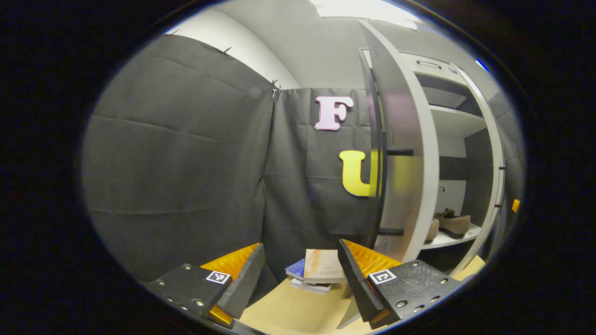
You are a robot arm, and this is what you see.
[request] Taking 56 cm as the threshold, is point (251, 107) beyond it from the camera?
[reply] yes
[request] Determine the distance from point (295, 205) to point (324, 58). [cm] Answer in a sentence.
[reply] A string stretched from point (295, 205) to point (324, 58) would measure 275.4 cm.
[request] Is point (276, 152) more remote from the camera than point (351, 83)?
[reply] no
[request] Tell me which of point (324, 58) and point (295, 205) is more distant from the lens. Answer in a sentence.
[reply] Of the two, point (324, 58) and point (295, 205), the farther is point (324, 58).
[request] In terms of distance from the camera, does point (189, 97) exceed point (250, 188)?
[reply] no
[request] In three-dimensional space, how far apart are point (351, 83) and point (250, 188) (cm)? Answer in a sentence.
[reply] Measured point to point, point (351, 83) and point (250, 188) are 307.6 cm apart.
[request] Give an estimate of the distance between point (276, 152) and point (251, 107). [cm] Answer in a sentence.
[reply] The distance from point (276, 152) to point (251, 107) is 45.2 cm.
